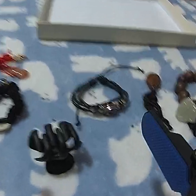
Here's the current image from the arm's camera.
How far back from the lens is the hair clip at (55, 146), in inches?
approx. 6.3 inches
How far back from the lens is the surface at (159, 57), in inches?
approx. 13.3 inches
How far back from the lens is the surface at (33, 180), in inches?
approx. 6.9 inches
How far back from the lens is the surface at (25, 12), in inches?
approx. 15.1 inches
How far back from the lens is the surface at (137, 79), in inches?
approx. 11.5 inches
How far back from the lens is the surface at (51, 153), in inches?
approx. 6.2 inches
